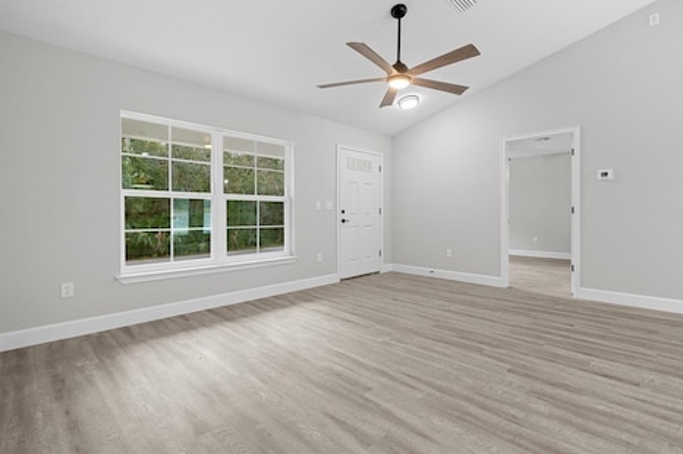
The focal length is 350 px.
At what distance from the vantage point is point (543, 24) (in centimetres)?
373

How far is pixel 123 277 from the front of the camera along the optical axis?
3.63m

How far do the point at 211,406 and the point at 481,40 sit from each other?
14.5 ft

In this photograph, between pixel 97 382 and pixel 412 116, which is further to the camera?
pixel 412 116

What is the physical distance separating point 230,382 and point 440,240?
14.0 feet

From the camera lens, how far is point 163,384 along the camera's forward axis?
95.7 inches

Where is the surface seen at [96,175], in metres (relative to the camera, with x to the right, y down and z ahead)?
(-2.24, -0.49, 3.51)

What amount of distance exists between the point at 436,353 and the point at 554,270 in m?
5.01

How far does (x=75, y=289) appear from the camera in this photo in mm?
3425

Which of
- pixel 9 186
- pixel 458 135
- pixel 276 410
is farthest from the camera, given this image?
pixel 458 135

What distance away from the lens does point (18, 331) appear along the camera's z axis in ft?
10.4

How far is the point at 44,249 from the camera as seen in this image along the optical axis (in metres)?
3.28

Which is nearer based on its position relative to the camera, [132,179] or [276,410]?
[276,410]

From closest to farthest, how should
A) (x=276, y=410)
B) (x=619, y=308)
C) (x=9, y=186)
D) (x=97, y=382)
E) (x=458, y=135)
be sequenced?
(x=276, y=410) → (x=97, y=382) → (x=9, y=186) → (x=619, y=308) → (x=458, y=135)

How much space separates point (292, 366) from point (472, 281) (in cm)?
372

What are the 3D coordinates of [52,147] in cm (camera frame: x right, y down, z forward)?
(-246, -70, 330)

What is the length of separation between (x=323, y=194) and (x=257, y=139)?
1.27 meters

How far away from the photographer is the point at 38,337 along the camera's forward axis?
326 cm

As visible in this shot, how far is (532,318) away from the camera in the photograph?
3.48 metres

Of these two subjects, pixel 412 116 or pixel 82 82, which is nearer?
pixel 82 82

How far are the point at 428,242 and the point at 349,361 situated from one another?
148 inches

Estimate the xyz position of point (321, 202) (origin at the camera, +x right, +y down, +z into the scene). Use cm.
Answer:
(-26, -38, 543)

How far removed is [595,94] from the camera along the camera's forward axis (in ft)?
13.1
